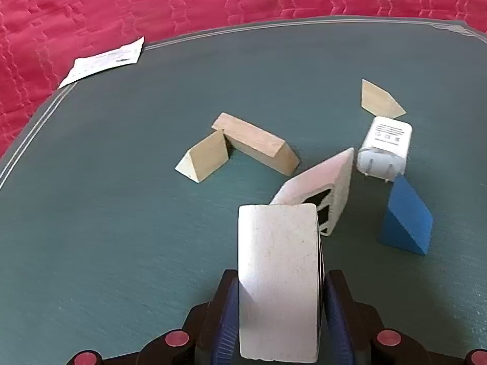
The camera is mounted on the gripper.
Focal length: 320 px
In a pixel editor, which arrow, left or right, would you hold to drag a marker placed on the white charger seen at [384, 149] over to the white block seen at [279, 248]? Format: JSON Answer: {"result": "left"}
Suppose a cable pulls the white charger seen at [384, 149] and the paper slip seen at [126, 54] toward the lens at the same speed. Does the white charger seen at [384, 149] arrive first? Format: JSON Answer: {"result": "yes"}
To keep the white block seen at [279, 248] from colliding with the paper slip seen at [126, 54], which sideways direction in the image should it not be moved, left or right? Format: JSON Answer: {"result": "left"}
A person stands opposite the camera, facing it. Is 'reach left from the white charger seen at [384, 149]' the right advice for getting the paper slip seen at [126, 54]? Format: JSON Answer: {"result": "no"}
